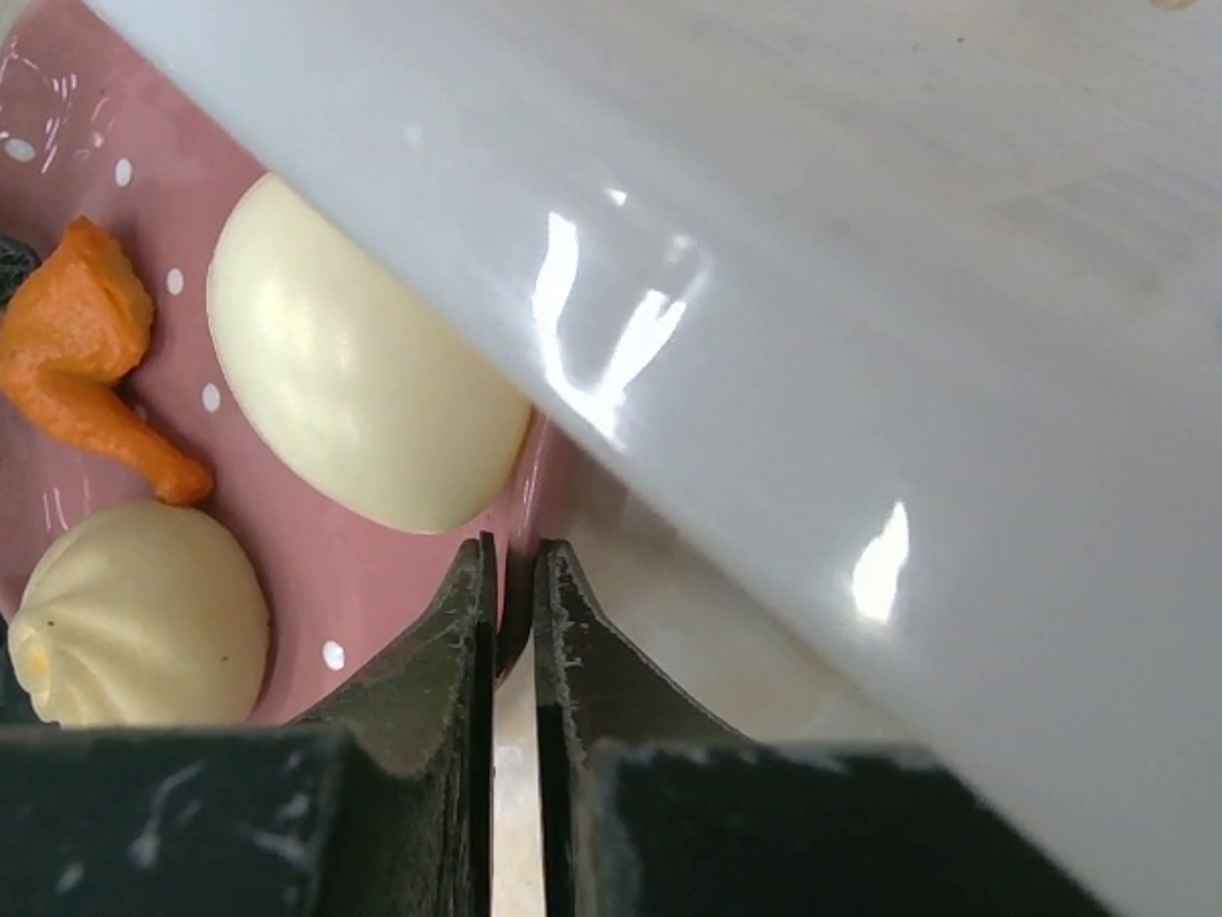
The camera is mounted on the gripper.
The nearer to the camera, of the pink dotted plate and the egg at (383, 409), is the egg.
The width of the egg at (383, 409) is 0.032 m.
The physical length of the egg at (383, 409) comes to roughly 0.055 m.
